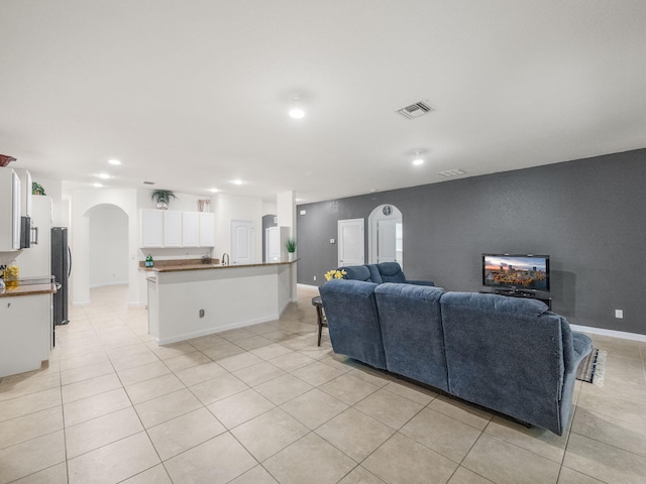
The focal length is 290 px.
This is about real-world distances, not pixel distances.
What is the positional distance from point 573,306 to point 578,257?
0.78 m

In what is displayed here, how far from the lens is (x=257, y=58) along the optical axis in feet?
6.64

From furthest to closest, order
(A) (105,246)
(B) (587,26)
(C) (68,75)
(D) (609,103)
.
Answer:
(A) (105,246) > (D) (609,103) > (C) (68,75) > (B) (587,26)

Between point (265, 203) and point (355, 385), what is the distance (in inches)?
286

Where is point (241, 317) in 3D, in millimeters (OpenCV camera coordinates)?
(-1321, 1223, 4793)

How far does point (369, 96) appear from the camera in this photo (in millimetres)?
2543

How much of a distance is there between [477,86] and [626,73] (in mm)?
1044

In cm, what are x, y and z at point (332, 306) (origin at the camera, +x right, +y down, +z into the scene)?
(10, 70, 321)

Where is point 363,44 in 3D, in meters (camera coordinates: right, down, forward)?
(0.26, -1.27, 1.89)

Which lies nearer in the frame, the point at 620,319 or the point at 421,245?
the point at 620,319

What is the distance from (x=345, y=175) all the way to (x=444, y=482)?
4.67 metres

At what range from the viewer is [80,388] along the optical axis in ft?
9.19

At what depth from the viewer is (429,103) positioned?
2.67 metres

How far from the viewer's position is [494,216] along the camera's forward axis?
5.53 meters

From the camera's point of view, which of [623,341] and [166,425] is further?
[623,341]

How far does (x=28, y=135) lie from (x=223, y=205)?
4145mm

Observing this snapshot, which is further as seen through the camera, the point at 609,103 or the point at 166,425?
the point at 609,103

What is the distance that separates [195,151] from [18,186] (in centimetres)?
216

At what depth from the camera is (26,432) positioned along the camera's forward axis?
84.6 inches

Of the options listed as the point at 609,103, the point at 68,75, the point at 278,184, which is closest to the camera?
the point at 68,75

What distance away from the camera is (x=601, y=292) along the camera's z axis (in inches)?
176

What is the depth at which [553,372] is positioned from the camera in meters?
1.91

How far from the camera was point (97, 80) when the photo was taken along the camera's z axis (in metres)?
2.27
